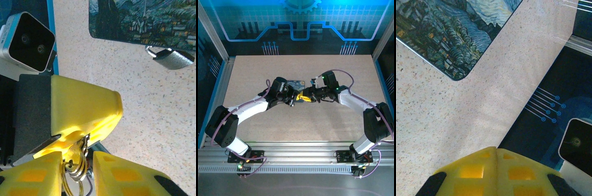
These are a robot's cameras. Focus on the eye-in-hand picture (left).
(1) Horizontal alignment with the dark blue swirl-painted box near column 148, row 20 requires moving which way, left or right?
A) left B) right
Solution: B) right
(2) Estimate how far from the lens the small padlock near column 172, row 59 is.
A) 112 millimetres B) 174 millimetres
Solution: B) 174 millimetres
(3) In the direction the gripper is pointing, how far off is the dark blue swirl-painted box near column 148, row 20?
A) 40 millimetres B) 19 millimetres C) 170 millimetres D) 83 millimetres
Solution: D) 83 millimetres
(4) Is the small padlock near column 172, row 59 leftward or rightward of the gripper?
A) right B) left
Solution: A) right
